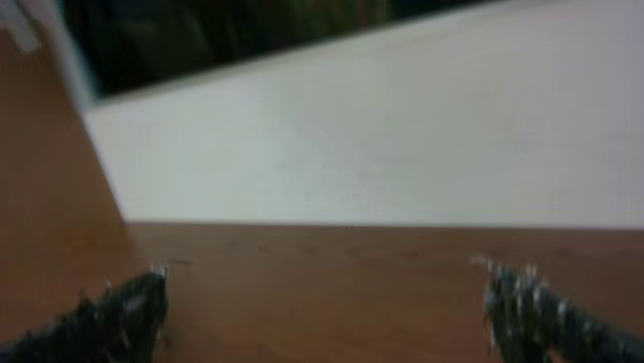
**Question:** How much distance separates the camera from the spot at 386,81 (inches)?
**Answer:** 23.4 in

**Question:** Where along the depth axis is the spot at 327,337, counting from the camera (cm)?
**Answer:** 41.6 cm

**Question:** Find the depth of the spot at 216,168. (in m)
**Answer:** 0.836 m

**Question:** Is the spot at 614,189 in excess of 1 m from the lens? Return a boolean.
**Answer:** false

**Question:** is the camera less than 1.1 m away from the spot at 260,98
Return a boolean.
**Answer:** true

